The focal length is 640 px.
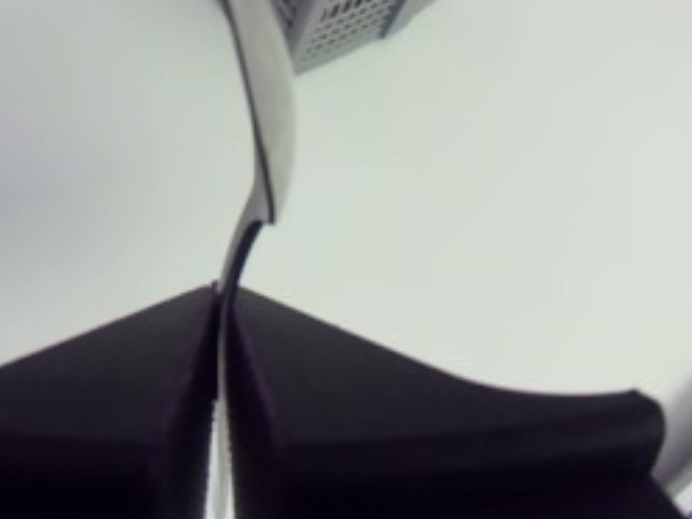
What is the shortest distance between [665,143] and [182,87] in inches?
11.90

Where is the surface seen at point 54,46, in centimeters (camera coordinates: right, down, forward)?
(-14.2, -10.2, 27.4)

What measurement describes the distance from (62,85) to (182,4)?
3.05 inches

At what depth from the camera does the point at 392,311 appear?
291 millimetres

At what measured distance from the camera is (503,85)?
0.345m

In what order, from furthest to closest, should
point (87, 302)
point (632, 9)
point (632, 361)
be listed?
1. point (632, 9)
2. point (632, 361)
3. point (87, 302)

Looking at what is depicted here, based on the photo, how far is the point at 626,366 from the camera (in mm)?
322

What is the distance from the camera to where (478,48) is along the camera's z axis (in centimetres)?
34.8

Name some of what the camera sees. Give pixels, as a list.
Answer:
- spoon [249,57]

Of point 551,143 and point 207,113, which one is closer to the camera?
point 207,113

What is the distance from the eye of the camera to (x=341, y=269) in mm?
289

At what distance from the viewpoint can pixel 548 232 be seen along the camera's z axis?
1.073 ft

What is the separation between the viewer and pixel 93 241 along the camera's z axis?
259mm

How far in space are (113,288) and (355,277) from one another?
0.352 feet

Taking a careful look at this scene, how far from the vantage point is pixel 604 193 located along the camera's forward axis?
1.137 ft

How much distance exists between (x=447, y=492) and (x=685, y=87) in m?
0.442

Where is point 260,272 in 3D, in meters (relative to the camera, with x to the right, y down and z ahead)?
(-0.037, 0.006, 0.276)

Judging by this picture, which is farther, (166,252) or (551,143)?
(551,143)
